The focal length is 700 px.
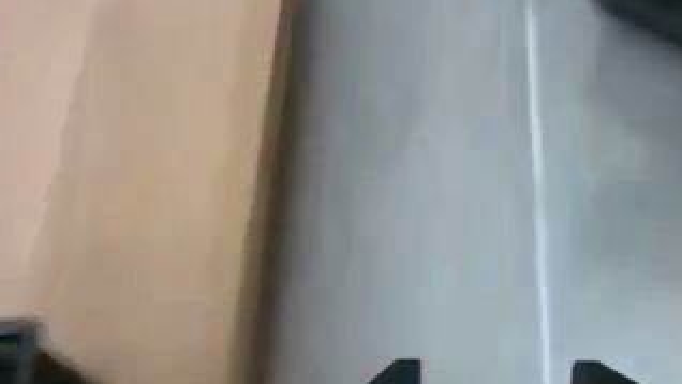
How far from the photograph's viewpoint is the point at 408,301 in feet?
0.97

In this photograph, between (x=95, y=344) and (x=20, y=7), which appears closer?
(x=95, y=344)

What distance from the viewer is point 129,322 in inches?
11.81

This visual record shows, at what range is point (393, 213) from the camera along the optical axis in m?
0.32

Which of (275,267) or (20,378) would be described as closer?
(20,378)

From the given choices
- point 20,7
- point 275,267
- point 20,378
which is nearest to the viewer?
point 20,378

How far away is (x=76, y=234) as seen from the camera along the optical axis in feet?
1.13

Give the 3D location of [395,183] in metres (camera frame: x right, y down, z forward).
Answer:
(0.027, -0.004, 0.330)

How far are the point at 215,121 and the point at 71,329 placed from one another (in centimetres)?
11.2

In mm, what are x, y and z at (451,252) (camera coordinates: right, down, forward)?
(48, 26, 298)

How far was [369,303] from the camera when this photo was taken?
305 millimetres

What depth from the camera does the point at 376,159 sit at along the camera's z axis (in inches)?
13.45

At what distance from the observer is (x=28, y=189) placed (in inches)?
14.92

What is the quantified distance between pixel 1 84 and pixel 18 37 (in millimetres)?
35

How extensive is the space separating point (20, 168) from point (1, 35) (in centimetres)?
12.2

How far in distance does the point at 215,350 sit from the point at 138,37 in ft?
0.66

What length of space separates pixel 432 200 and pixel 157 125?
0.458 feet

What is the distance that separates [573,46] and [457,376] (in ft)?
0.53

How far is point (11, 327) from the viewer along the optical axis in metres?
0.24

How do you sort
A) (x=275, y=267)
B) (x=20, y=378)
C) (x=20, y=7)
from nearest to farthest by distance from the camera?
1. (x=20, y=378)
2. (x=275, y=267)
3. (x=20, y=7)

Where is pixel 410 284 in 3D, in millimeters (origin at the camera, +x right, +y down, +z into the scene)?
(31, 40, 300)

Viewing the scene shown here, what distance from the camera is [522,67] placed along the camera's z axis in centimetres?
32.7
